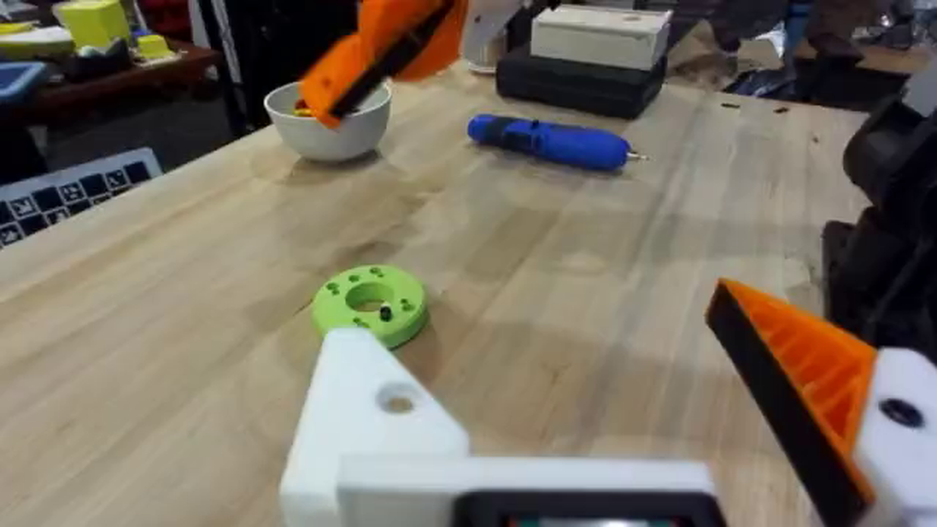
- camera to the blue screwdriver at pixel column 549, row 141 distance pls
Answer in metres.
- 0.64 m
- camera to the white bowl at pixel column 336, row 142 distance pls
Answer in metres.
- 0.61 m
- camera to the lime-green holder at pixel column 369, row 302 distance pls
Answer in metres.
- 0.44 m
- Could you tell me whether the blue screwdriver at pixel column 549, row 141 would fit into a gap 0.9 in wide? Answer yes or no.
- no
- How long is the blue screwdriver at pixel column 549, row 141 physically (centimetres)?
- 21 cm
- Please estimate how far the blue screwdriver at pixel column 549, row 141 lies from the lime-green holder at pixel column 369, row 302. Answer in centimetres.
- 33 cm
